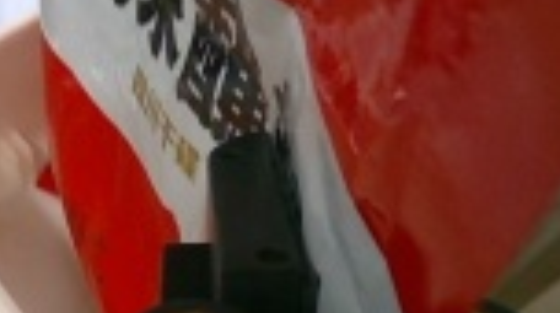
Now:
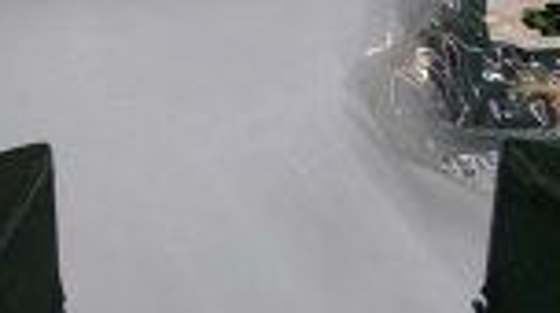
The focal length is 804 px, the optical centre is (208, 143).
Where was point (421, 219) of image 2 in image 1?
out of view
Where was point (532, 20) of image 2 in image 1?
out of view
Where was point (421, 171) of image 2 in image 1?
out of view
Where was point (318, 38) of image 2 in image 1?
out of view
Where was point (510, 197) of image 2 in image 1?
on the gripper
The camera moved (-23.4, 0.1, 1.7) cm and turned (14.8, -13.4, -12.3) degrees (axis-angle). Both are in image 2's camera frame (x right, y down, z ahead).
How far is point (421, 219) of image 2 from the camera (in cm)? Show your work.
Match in image 1: out of view, so can't triangulate
Depth by eye ≈ 24.2 cm
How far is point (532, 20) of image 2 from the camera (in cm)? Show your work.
Match in image 1: out of view, so can't triangulate
Depth by eye ≈ 27.3 cm
